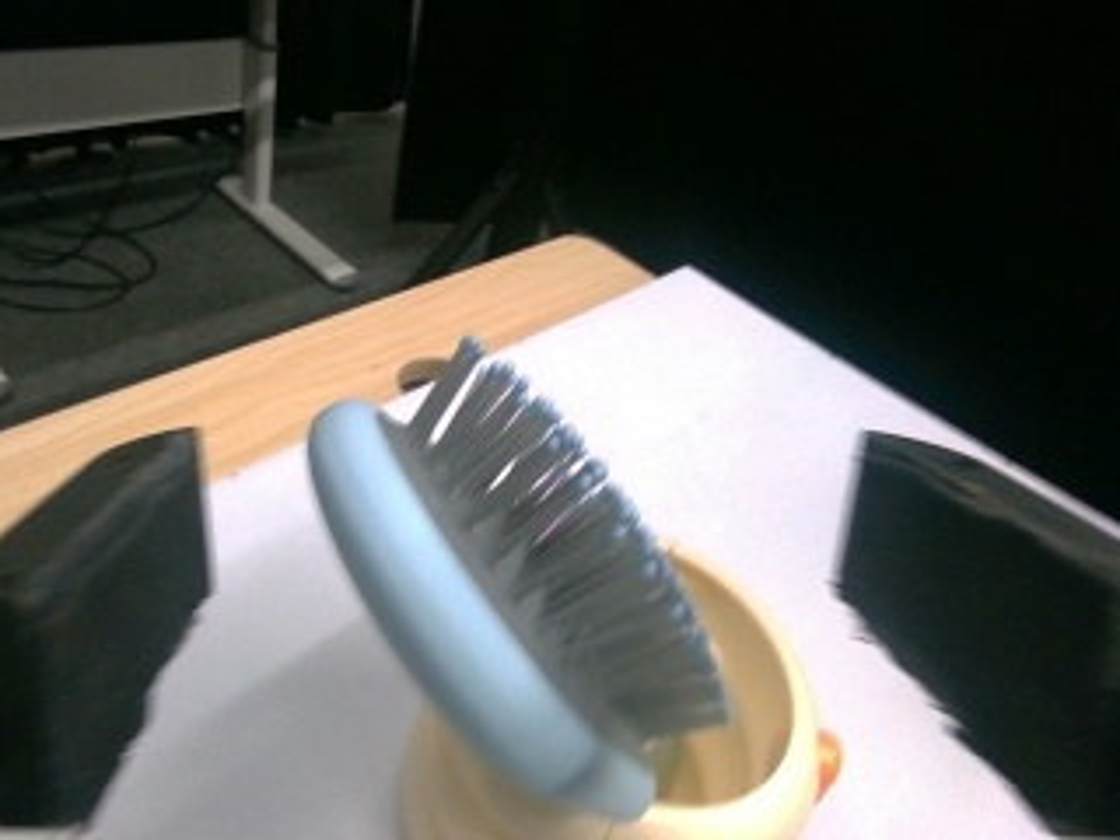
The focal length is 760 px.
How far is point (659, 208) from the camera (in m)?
1.454
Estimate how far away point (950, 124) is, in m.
0.938
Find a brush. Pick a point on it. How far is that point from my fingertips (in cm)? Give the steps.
Where the fingertips would meet: at (523, 470), depth ≈ 11.4 cm
Brush: at (505, 565), depth ≈ 10.2 cm
Ahead = object depth - fingertip depth = 10.2 - 11.4 = -1.2 cm
Right of the fingertips ≈ -0.3 cm
Down from the fingertips ≈ 1.2 cm
Distance = √(ahead² + right² + down²) = √((-1.2)² + (-0.3)² + 1.2²) = 1.7 cm
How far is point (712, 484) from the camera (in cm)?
40.5
